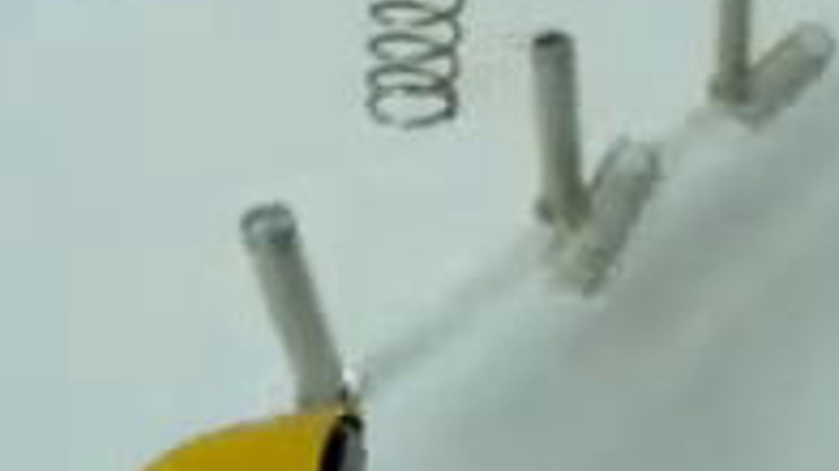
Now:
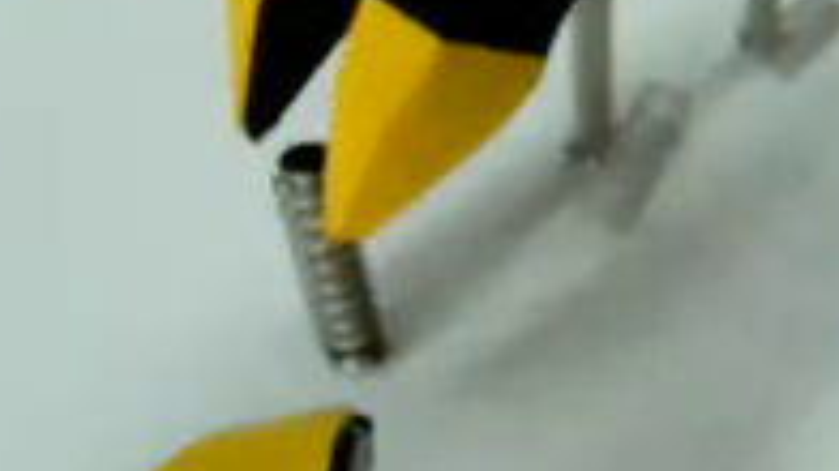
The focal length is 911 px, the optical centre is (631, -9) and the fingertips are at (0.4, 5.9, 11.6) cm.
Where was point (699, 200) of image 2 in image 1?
[668, 256]
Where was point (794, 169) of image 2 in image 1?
[763, 221]
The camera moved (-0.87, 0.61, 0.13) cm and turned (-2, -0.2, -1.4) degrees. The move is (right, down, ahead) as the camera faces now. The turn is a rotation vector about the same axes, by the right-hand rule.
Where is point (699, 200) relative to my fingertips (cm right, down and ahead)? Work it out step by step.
In image 1: (668, 256)
Lens distortion: small
Without the rotation = (668, 256) rotated by (2, 0.2, 1.4) degrees = (665, 223)
Parallax in x = 665 - 699 = -34 px
Pixels from centre = 665 - 631 = 34 px
Depth = (focal length * move right - pixels from centre * move ahead) / parallax = (911 * (-0.87) - 34 * 0.13) / (-34) = (-792.57 - 4.42) / (-34) = -796.99 / (-34) = 23.4 cm
Right of the camera = (x - centre x) * depth / focal length = (699 - 631) * 23.4 / 911 = 1.7 cm
Down from the camera = (y - centre y) * depth / focal length = (200 - (-9)) * 23.4 / 911 = 5.4 cm
From the fingertips = (right, down, depth) - fingertips = (1.7, 5.4, 23.4) - (0.4, 5.9, 11.6) = (1.3, -0.5, 11.8) cm
If I closed now, would that point be between the fingertips? no
